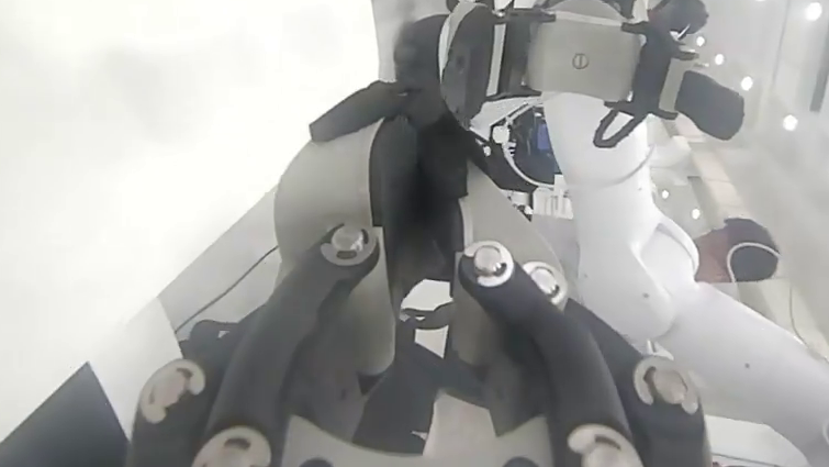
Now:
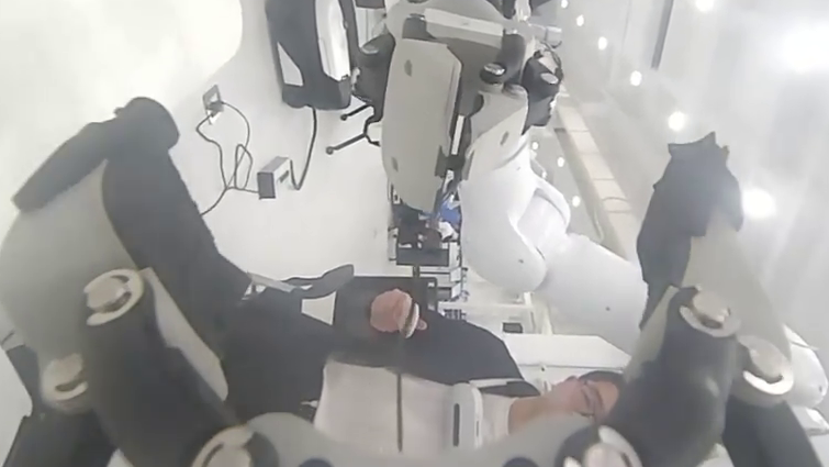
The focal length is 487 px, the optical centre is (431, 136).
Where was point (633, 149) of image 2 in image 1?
[789, 207]
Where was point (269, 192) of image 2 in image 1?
hidden
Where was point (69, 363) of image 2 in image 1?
moved
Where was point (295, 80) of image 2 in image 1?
hidden
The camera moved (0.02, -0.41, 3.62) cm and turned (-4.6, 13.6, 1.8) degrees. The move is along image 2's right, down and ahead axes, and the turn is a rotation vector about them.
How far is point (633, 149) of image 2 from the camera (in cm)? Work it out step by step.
Same point in image 1: (789, 207)
Lens distortion: small
Corrected for the turn = (789, 207) rotated by (4.6, -13.6, -1.8) degrees = (634, 153)
Disparity in y = 153 - 149 = 4 px, too small to triangulate
Depth by eye ≈ 622.6 cm
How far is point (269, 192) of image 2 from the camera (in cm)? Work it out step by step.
Same point in image 1: hidden, so can't triangulate
Depth by eye ≈ 225.1 cm
